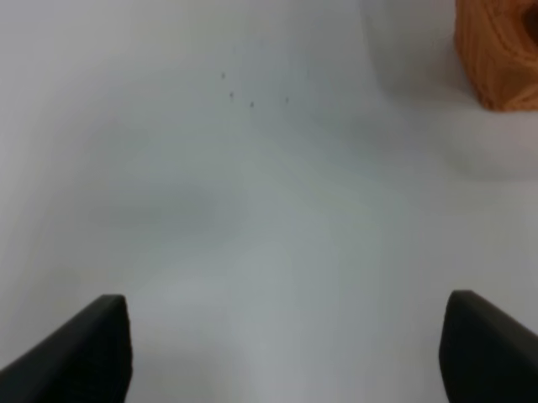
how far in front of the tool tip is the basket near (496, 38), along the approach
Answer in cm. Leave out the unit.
31.9
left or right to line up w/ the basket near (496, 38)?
right
